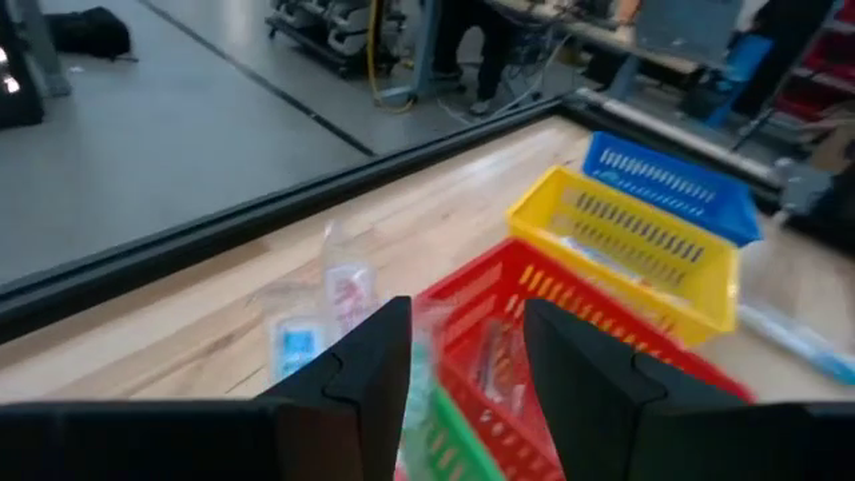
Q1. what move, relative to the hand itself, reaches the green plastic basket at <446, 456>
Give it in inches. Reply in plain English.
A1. The displacement from the fingertips to the green plastic basket at <446, 456> in the end-effector frame is 0.2 inches left, 3.2 inches down and 1.4 inches forward.

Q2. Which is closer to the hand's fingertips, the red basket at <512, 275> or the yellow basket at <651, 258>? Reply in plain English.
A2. Looking at the red basket at <512, 275> and the yellow basket at <651, 258>, the one closer to the robot's fingers is the red basket.

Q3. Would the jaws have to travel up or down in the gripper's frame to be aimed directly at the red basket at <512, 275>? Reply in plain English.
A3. To aim directly at the red basket at <512, 275>, the end effector must shift, in its own frame, down.

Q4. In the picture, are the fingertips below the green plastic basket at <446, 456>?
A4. No.

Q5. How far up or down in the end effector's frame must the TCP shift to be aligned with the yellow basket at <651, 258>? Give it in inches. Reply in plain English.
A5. The TCP, moving up or down in the gripper's frame to center on the yellow basket at <651, 258>, needs to go 3.1 inches down.

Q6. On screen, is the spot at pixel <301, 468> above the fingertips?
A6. No.

